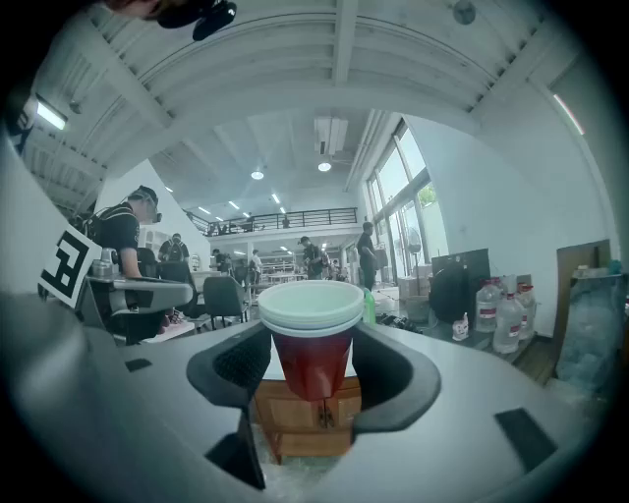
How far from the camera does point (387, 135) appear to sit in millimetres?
3370

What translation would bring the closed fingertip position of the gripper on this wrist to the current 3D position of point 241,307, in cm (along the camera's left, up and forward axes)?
(76.0, -55.0, 129.0)

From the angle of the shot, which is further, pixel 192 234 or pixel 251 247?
pixel 251 247

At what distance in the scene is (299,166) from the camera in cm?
592.3

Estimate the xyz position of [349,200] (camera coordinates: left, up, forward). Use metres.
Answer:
(-1.625, 2.333, 6.721)

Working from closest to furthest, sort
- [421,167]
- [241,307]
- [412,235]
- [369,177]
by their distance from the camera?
[241,307] < [421,167] < [412,235] < [369,177]

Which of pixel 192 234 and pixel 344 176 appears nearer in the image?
pixel 192 234

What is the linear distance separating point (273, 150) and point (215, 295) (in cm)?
573.8

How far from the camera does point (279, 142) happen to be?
4.721 metres

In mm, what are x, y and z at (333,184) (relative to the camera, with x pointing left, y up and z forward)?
(-930, 3293, 7001)

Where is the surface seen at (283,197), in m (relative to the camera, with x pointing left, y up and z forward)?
(1.527, 2.541, 6.898)

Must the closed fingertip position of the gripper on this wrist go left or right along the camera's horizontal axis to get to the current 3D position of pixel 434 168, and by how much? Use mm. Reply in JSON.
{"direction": "right", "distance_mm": 2174}

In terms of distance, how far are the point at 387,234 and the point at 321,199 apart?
3475 mm

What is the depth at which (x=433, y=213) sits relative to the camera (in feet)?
8.695

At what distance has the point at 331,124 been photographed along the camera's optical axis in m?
3.714

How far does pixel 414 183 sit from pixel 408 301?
2.720m

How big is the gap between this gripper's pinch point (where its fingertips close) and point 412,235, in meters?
4.264

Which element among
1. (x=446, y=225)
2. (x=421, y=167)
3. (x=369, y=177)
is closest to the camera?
(x=446, y=225)

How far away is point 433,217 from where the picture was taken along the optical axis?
2.671 meters

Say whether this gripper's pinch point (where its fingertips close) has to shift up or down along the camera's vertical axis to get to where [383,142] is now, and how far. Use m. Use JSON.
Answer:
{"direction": "up", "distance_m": 3.297}

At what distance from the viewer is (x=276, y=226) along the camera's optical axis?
6814 mm

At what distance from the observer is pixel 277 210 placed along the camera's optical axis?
287.23 inches

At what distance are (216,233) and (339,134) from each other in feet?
23.196

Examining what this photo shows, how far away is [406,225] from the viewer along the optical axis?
12.198 ft

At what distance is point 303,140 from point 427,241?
16.923 ft

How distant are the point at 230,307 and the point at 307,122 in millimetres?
5458
